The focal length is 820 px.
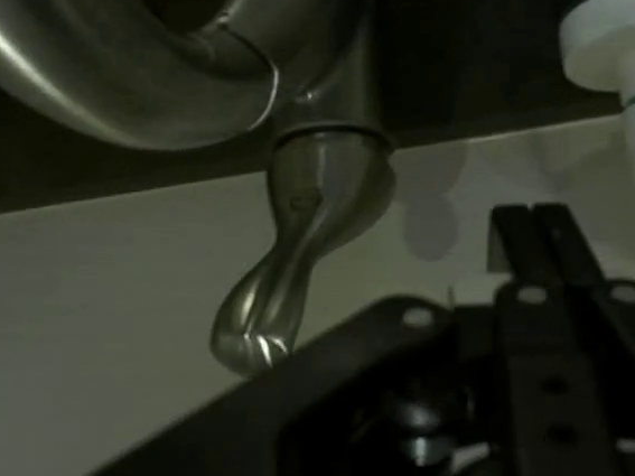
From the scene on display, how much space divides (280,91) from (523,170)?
0.192 meters

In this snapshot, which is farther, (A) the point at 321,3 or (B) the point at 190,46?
(A) the point at 321,3

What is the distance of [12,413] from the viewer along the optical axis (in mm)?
469

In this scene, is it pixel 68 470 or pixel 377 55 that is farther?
pixel 68 470

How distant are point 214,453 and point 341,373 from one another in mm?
20

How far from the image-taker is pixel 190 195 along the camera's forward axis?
463 mm

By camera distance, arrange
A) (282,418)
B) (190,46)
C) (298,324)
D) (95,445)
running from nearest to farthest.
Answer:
1. (282,418)
2. (190,46)
3. (298,324)
4. (95,445)

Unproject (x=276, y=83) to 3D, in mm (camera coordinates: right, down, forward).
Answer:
(-11, -43, 229)

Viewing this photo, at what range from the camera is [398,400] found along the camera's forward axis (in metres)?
0.120

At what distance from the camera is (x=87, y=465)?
17.55 inches

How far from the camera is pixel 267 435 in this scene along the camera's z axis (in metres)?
0.098

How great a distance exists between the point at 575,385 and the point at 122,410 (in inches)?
14.94

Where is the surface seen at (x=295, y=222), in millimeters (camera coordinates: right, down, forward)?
(-7, -6, 289)

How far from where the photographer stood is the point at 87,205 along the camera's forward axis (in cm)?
48.6

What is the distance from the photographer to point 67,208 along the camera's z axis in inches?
19.27

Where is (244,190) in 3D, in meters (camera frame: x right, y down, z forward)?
(-0.039, -0.026, 0.452)

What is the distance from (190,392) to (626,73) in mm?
268

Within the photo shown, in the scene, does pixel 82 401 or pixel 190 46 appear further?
pixel 82 401

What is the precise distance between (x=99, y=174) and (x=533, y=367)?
403mm

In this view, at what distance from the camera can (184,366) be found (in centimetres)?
44.0

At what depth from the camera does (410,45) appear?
1.314ft

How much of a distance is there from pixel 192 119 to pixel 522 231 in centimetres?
8.5

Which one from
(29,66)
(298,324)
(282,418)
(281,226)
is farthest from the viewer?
(281,226)
